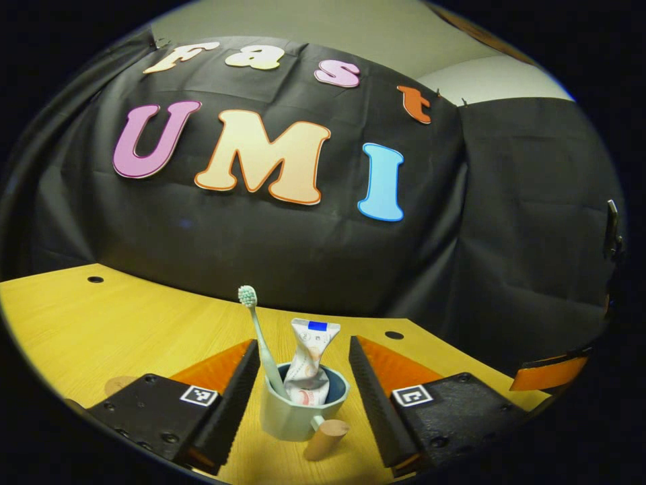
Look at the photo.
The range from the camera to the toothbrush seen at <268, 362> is 13cm.
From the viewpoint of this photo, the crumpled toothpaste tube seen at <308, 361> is 15cm away.
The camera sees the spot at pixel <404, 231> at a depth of 69cm.
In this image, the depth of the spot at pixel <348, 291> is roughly 65cm.
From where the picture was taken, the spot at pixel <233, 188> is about 53cm away.
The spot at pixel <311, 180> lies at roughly 60cm from the camera.
